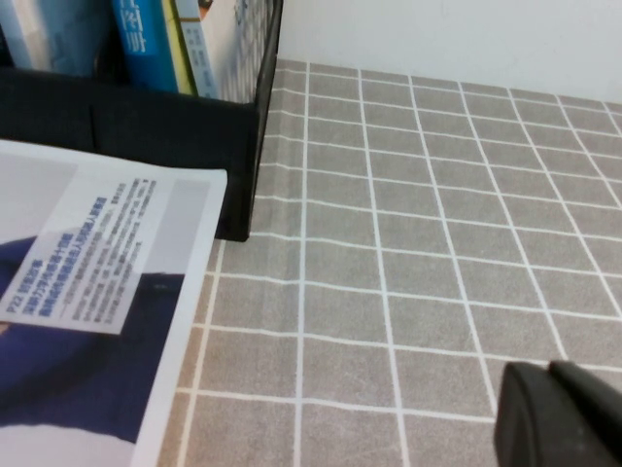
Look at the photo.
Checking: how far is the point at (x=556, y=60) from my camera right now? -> 56.0 cm
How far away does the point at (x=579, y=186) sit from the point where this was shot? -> 47.0 cm
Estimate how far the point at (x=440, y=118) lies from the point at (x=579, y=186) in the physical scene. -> 12.7 cm
